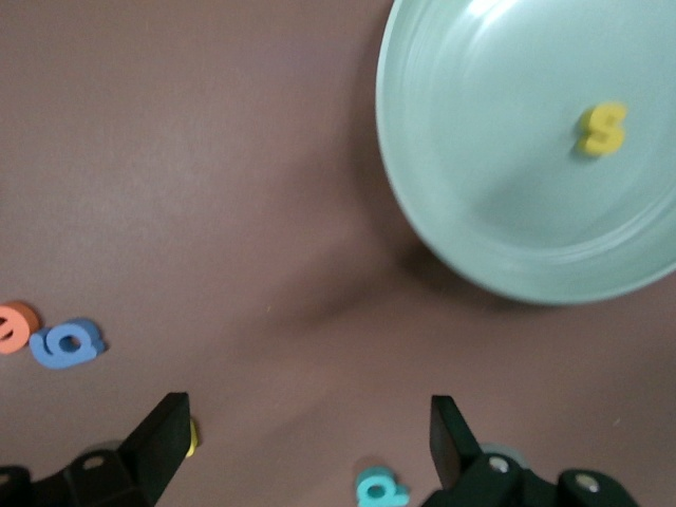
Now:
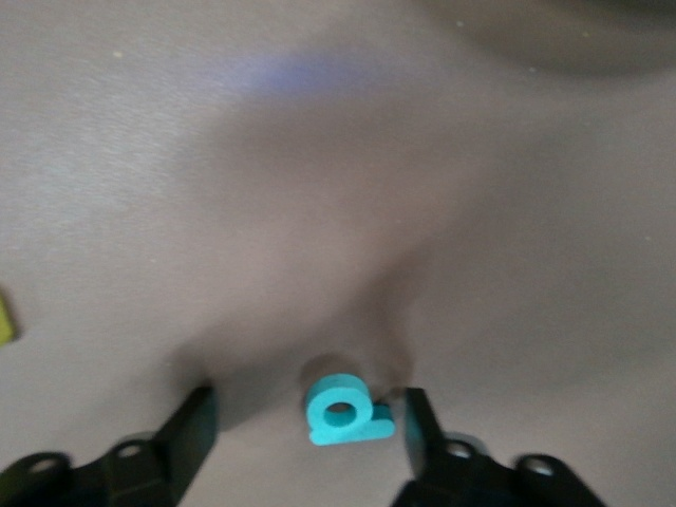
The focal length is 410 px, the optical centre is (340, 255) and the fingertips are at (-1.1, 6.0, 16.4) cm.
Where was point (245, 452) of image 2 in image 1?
out of view
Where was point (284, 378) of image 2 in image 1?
[344, 469]
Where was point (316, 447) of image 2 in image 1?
out of view
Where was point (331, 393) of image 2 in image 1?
[371, 479]
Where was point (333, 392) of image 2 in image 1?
[372, 479]
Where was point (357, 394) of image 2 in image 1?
[386, 480]
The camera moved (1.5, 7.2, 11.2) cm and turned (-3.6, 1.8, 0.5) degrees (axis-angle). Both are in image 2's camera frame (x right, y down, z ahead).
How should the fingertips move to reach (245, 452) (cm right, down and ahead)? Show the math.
In image 1: out of view, so can't triangulate
Estimated depth ≈ 15.7 cm
Right of the camera = (x - centre x) * depth / focal length = (245 - 340) * 15.7 / 410 = -3.6 cm
Down from the camera = (y - centre y) * depth / focal length = (452 - 255) * 15.7 / 410 = 7.5 cm
Offset = (right, down, depth) - fingertips = (-3.6, 7.5, 15.7) - (-1.1, 6.0, 16.4) = (-2.5, 1.5, -0.7) cm
Between the fingers? maybe
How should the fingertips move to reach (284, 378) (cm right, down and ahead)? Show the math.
In image 1: (344, 469)
Lens distortion: small
With the camera's turn undone = (344, 469) rotated by (3.6, -1.8, -0.5) degrees = (333, 437)
Parallax in y = 437 - 378 = 59 px
Pixels from centre = 437 - 255 = 182 px
Depth = (focal length * move down - pixels from centre * move ahead) / parallax = (410 * 7.2 - 182 * 11.2) / 59 = (2952 - 2038.4) / 59 = 913.6 / 59 = 15.5 cm
Right of the camera = (x - centre x) * depth / focal length = (284 - 340) * 15.5 / 410 = -2.1 cm
Down from the camera = (y - centre y) * depth / focal length = (378 - 255) * 15.5 / 410 = 4.7 cm
Offset = (right, down, depth) - fingertips = (-2.1, 4.7, 15.5) - (-1.1, 6.0, 16.4) = (-1.0, -1.3, -0.9) cm
Between the fingers? maybe
